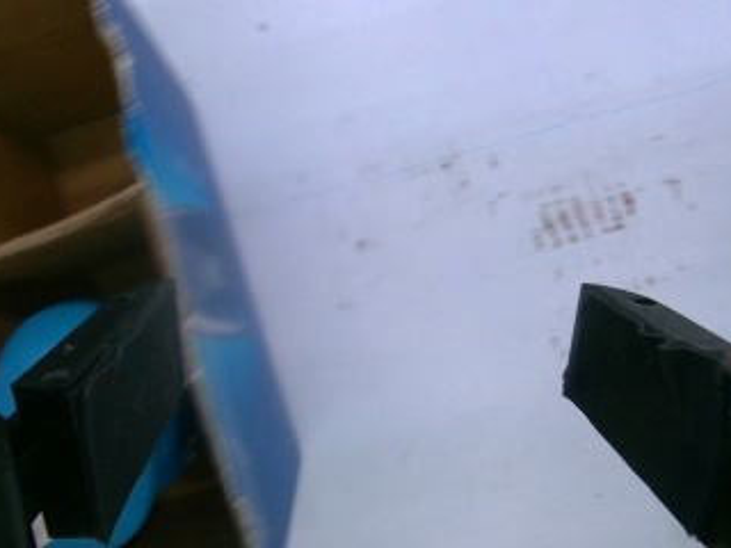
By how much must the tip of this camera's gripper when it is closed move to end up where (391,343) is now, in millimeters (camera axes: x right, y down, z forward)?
(16, 38, 216)

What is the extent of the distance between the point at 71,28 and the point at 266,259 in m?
0.163

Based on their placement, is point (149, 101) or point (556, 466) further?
point (556, 466)

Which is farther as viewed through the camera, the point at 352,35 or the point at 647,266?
the point at 647,266

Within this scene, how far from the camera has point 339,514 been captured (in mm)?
327

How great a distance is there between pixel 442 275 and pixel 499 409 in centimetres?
9.8

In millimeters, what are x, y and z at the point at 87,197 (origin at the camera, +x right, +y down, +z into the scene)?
(-180, -49, 306)

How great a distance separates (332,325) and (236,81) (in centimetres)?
17.2

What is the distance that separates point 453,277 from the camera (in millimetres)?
334

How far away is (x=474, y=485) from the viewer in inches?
13.25

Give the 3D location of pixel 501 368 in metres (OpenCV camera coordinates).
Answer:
(0.089, 0.063, 0.338)

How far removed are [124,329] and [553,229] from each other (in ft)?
1.025

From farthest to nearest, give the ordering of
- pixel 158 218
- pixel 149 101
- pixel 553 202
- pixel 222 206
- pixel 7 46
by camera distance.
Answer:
pixel 553 202 > pixel 222 206 > pixel 7 46 > pixel 149 101 > pixel 158 218

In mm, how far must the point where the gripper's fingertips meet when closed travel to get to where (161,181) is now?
97

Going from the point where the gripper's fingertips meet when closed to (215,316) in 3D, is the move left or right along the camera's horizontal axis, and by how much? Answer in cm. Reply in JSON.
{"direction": "left", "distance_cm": 6.1}

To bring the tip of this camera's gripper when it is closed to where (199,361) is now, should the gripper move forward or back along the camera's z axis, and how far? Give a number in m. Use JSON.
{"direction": "forward", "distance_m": 0.043}

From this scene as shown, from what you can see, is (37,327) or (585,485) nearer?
(37,327)

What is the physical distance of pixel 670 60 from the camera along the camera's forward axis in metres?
0.348

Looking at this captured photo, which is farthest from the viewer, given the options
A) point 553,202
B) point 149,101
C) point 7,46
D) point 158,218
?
point 553,202

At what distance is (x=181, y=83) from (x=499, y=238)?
0.762 ft

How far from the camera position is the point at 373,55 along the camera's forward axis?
12.86 inches

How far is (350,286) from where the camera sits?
1.072ft

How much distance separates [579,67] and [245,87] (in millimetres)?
222

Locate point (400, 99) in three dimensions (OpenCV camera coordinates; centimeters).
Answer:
(2.2, -11.5, 32.9)

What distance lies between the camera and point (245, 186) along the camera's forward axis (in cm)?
31.9

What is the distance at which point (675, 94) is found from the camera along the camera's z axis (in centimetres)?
34.8

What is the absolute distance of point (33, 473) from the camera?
0.063 metres
